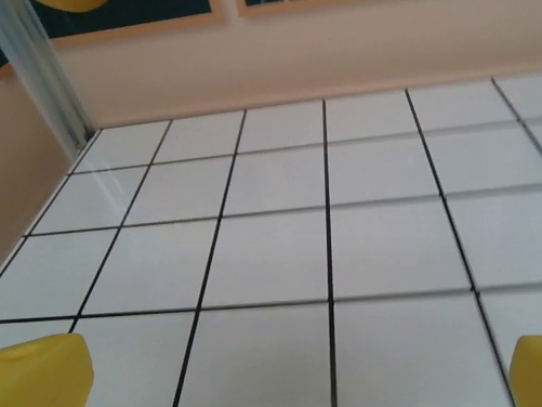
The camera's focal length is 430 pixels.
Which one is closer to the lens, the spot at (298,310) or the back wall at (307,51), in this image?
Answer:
spot at (298,310)
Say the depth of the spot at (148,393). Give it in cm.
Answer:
28.1
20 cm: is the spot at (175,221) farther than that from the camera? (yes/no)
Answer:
yes
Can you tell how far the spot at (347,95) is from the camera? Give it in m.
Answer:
0.526
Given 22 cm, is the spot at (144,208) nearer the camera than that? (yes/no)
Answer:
no
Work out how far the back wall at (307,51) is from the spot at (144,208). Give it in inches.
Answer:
10.8
